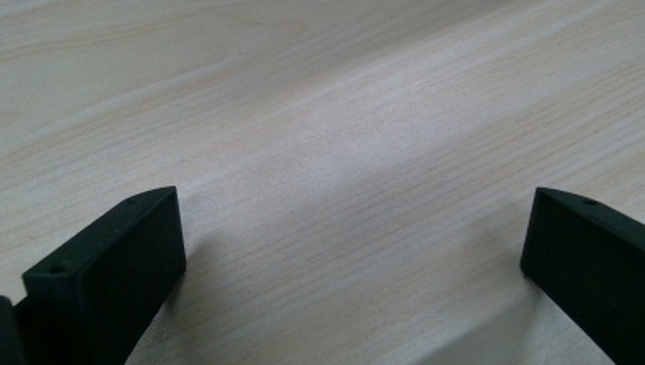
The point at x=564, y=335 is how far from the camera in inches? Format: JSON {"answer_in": 4.9}
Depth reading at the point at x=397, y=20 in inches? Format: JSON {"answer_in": 7.6}
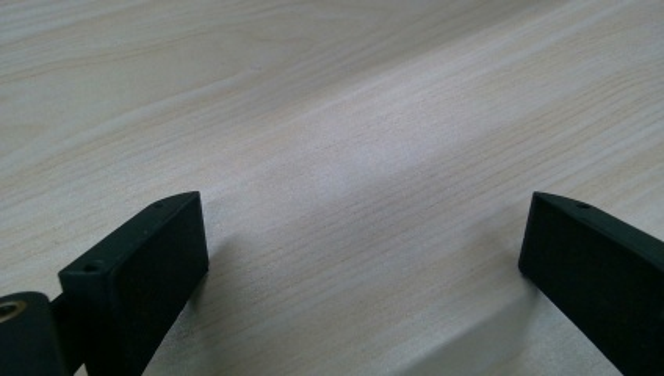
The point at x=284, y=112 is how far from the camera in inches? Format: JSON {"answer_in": 6.6}
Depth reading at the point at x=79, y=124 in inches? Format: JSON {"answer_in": 6.5}
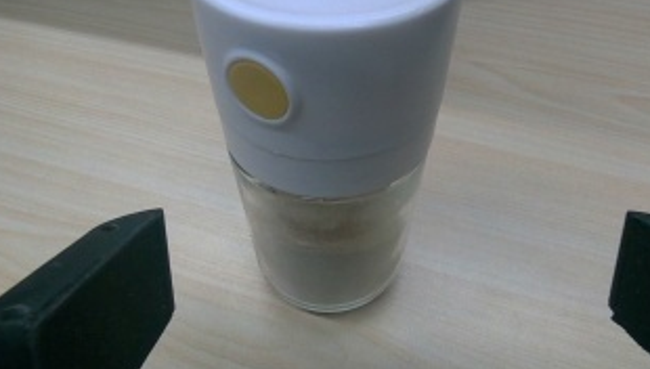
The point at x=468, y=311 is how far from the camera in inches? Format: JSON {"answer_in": 8.6}
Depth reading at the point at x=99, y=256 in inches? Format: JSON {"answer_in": 2.8}
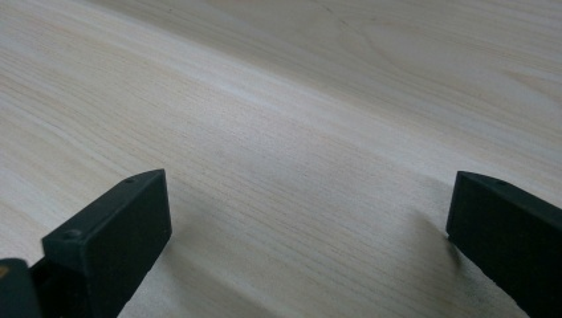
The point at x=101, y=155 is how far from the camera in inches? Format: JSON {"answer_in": 6.7}
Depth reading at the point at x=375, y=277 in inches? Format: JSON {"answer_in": 5.3}
